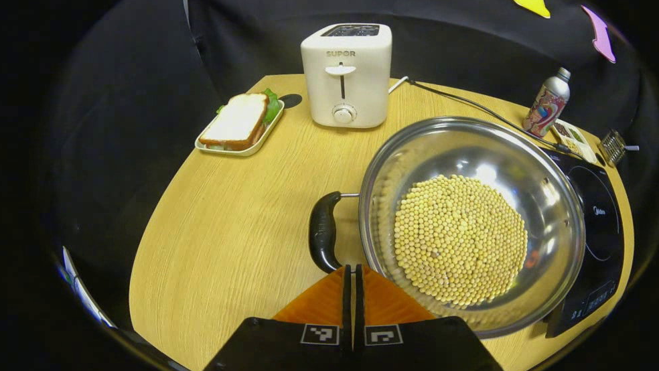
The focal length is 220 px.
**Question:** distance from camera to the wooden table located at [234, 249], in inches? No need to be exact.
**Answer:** It's 9 in away.

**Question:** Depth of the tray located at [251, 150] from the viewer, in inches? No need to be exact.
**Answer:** Its depth is about 12 in.

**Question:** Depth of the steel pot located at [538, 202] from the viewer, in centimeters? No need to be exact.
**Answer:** Its depth is about 18 cm.

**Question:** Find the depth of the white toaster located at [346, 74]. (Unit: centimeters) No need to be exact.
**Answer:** Approximately 24 cm.

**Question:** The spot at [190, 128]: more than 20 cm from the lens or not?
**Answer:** yep

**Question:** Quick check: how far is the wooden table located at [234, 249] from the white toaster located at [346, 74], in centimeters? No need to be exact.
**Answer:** Approximately 28 cm.

